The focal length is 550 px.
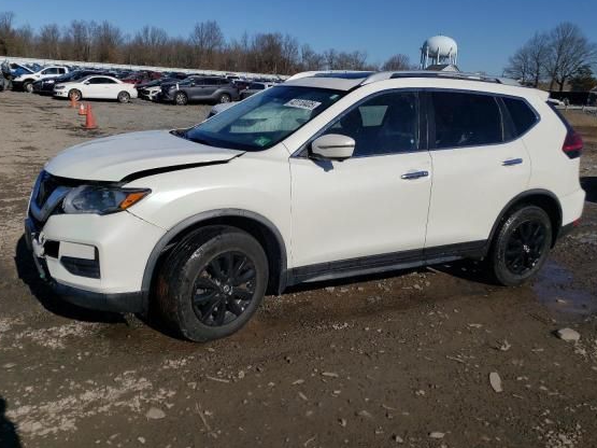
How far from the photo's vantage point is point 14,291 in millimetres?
4363

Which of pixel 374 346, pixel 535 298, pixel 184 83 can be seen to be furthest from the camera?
pixel 184 83

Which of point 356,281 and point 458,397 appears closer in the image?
point 458,397

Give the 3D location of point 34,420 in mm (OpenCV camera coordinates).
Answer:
(-1361, 1014, 2811)

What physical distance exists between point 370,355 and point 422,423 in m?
0.76

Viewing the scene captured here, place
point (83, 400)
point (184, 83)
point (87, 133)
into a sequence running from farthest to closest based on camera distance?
point (184, 83)
point (87, 133)
point (83, 400)

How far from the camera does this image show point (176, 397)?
3087 millimetres

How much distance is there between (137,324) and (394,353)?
182 cm

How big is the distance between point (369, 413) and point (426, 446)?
371mm

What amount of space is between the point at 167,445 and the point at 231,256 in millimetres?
1277

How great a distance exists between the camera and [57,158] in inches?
156

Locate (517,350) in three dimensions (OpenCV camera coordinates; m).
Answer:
(1.57, 0.90, 3.90)

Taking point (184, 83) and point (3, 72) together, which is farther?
point (3, 72)

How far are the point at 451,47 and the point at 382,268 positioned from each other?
3325cm

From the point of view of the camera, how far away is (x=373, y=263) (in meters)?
4.19

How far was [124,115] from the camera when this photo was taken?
897 inches

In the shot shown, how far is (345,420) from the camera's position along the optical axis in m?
2.96

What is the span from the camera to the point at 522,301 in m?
4.82

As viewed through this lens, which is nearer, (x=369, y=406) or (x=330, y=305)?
(x=369, y=406)

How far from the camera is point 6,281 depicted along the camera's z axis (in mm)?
4547

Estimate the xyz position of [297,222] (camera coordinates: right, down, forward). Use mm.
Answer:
(-7, -11, 3760)

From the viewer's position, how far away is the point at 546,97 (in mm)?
5116

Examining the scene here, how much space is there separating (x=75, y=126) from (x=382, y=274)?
14888mm
